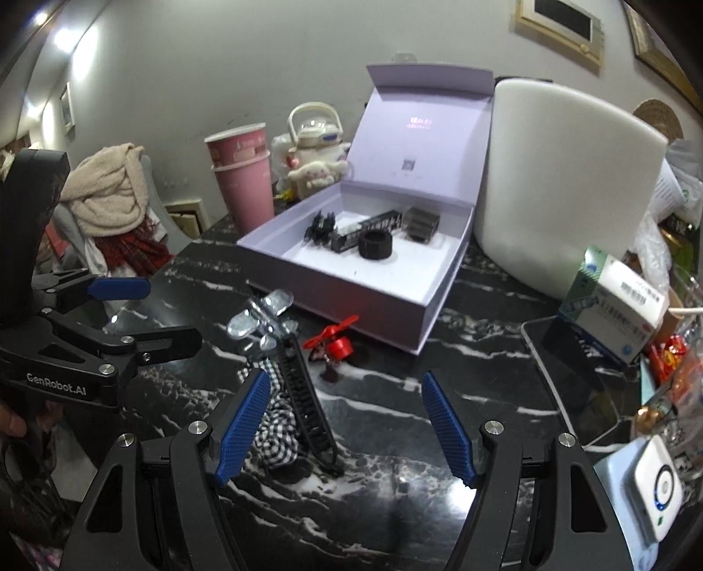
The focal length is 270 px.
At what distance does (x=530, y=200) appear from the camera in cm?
24.7

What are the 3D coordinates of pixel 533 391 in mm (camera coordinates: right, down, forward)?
(165, 81, 188)

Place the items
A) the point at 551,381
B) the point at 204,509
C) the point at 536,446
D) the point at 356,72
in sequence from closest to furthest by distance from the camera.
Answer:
1. the point at 204,509
2. the point at 536,446
3. the point at 551,381
4. the point at 356,72

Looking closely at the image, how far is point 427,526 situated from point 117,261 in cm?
101.0

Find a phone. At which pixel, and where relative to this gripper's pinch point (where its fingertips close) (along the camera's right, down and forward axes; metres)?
(571,365), offset (0.221, 0.028, 0.063)

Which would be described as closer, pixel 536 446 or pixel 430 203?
pixel 536 446

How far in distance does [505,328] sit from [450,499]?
6.99 inches

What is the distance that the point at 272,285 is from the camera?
11.69 inches

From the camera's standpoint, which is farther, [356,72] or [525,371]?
[356,72]

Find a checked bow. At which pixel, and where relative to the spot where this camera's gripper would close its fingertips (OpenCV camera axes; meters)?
(277, 435), offset (-0.046, 0.051, 0.025)

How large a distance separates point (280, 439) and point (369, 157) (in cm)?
41.0

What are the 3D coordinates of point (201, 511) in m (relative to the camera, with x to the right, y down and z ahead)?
(-0.034, 0.050, 0.042)

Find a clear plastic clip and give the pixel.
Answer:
(264, 314)

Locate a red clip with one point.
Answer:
[334, 345]

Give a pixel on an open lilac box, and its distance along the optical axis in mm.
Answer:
[374,303], 223 mm

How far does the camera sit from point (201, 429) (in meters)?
0.071

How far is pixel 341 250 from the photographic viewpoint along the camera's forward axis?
1.144 ft

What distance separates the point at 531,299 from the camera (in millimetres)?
271

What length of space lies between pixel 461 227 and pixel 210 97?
0.847 meters

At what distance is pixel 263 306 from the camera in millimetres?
260

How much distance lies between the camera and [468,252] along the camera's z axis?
0.348 metres

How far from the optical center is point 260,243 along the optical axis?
318 mm
